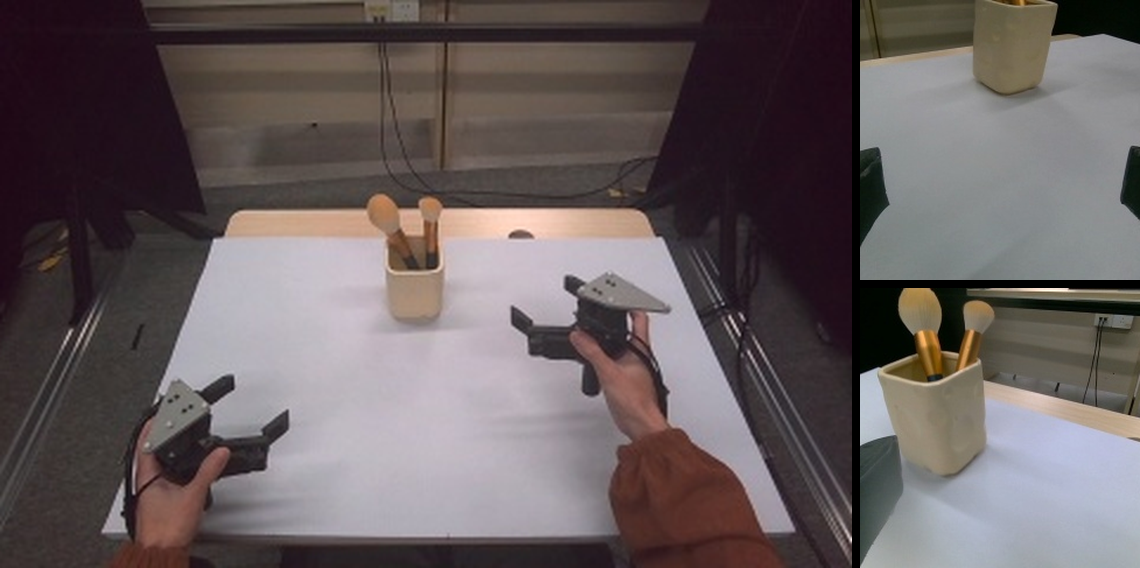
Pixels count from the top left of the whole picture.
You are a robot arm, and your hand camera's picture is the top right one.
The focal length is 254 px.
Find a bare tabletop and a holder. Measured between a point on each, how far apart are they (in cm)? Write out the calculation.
Bare tabletop: at (964, 162), depth ≈ 22.8 cm
Holder: at (1013, 44), depth ≈ 29.4 cm
Gap across the image ≈ 14.1 cm
Depth gap = 29.4 − 22.8 = 6.6 cm
Total distance = √(gap across the image² + depth gap²) = √(14.1² + 6.6²) = 15.6 cm
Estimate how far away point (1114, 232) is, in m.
0.178
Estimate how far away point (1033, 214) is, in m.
0.187
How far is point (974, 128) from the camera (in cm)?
27.2
